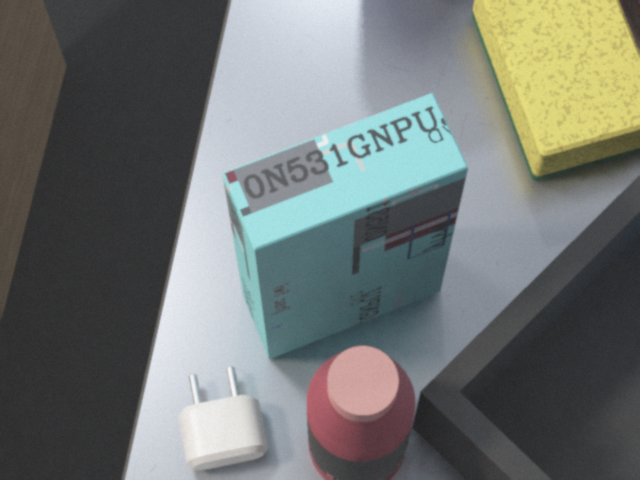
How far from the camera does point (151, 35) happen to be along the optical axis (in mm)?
1804

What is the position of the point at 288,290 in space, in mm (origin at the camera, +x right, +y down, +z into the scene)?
(-14, 23, 710)

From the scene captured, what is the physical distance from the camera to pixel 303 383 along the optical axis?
0.800m

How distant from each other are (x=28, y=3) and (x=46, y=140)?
0.690 feet

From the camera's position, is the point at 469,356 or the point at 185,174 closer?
the point at 469,356

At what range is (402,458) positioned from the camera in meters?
0.766

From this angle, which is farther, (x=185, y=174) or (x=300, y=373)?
(x=185, y=174)

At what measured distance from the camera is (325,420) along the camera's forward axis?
69.3cm

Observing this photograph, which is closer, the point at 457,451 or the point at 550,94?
the point at 457,451

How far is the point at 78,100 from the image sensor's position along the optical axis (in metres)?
1.778

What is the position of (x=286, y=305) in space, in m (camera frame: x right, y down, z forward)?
(-0.015, 0.030, 0.730)

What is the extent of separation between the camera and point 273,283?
2.271 ft

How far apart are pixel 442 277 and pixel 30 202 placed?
3.335ft

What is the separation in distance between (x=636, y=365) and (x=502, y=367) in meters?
0.070

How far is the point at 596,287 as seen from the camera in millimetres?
813

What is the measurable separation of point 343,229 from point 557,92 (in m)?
0.198

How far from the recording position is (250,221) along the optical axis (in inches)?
25.43

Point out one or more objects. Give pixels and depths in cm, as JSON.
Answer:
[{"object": "charger", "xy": [222, 428], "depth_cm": 77.0}]
